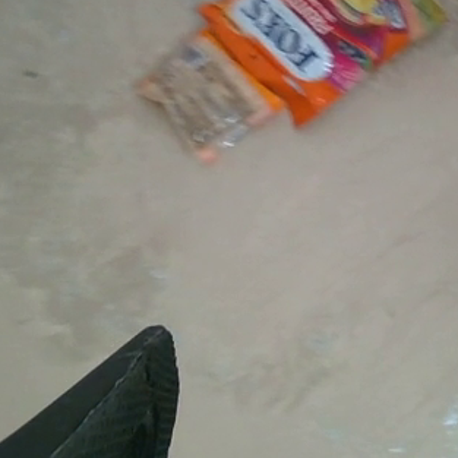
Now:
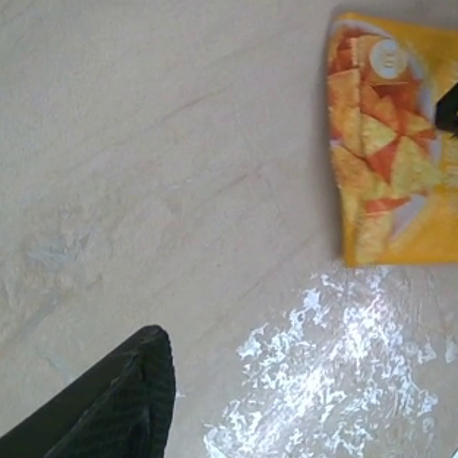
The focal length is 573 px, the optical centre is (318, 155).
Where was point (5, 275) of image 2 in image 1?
[289, 358]
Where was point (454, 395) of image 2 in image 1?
out of view
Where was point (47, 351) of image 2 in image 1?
[316, 411]
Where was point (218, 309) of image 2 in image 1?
[426, 387]
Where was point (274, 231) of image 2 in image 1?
out of view
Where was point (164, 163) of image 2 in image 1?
[383, 283]
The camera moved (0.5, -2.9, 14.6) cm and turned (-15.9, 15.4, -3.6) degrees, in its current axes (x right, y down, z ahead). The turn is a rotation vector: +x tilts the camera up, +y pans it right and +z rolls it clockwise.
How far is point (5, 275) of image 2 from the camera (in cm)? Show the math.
In image 1: (289, 358)
Lens distortion: too large to triangulate
Estimated depth ≈ 24.8 cm
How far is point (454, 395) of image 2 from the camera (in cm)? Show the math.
In image 1: out of view, so can't triangulate
Estimated depth ≈ 31.7 cm
